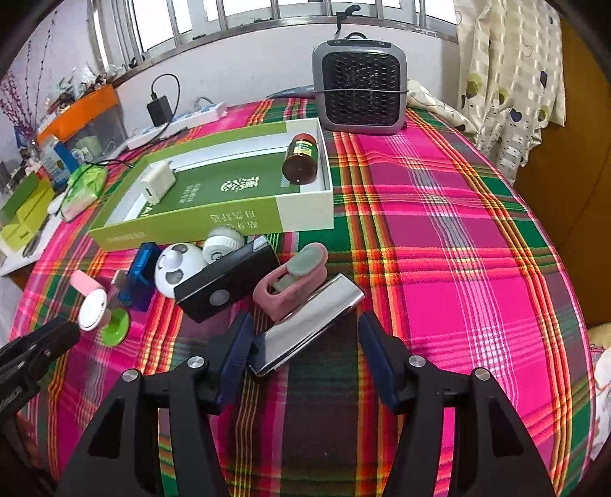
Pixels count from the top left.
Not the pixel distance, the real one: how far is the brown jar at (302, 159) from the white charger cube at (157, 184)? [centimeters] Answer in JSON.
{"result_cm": 16.3}
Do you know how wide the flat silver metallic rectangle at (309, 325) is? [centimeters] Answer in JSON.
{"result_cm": 1.9}
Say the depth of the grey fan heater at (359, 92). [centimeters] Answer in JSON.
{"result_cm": 22.4}
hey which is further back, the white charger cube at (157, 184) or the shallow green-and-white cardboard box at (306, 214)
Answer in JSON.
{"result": "white charger cube"}
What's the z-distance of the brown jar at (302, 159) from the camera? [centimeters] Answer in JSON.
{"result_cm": 18.6}
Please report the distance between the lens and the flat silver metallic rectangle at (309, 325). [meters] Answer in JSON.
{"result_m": 0.120}
